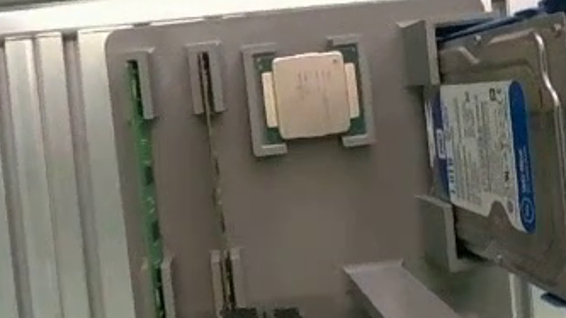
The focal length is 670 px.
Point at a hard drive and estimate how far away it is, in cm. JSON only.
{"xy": [532, 104], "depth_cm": 24.3}
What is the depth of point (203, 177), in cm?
36.2
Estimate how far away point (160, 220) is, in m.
0.361
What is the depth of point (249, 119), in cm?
35.8
